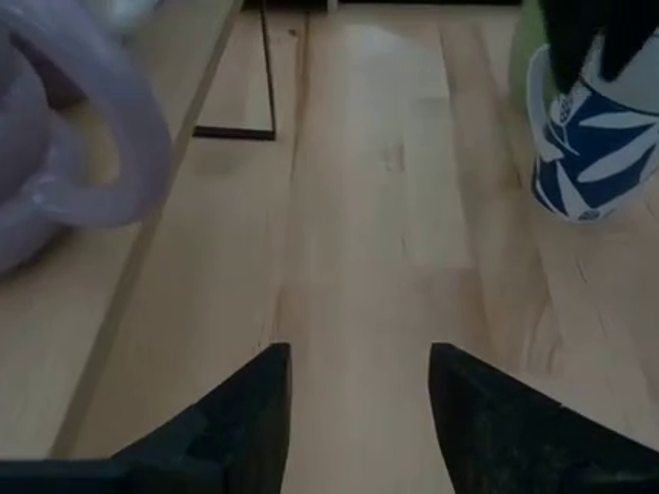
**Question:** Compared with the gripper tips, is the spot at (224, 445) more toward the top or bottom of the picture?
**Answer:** Bottom

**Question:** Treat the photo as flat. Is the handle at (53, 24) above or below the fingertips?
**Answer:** Above

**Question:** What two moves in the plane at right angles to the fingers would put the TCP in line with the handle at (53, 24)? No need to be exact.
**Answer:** Left by 7 cm; up by 7 cm

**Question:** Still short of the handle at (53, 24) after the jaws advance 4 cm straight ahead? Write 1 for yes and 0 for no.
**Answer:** 0

